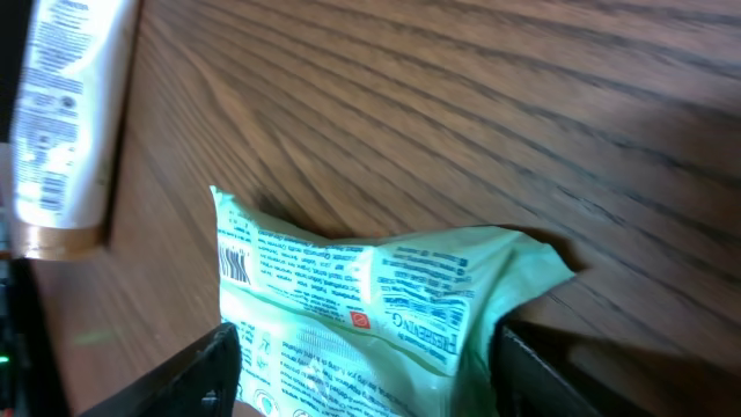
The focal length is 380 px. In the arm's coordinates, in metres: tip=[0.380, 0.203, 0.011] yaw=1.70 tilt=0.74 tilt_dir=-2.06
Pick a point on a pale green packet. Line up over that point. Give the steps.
Pale green packet: pixel (371, 278)
Spot straight below the gripper: (377, 339)
Gap right in the image ~ -0.001 m
Gap up in the image ~ 0.016 m
Image right, in the arm's axes = (cos(yaw), sin(yaw)) = (cos(1.70), sin(1.70)) = (-0.129, 0.992)
Image up, in the arm's axes = (-sin(yaw), cos(yaw)) = (-0.992, -0.129)
Move = gap right * image right + gap up * image up = -0.001 * (-0.129, 0.992) + 0.016 * (-0.992, -0.129) = (-0.016, -0.003) m
Target = tip + move = (0.380, 0.203) + (-0.016, -0.003) = (0.364, 0.200) m
Length of the move = sqrt((-0.016)**2 + (-0.003)**2) = 0.016 m
Already lined up (within 0.02 m)? 0.016 < 0.02, so yes
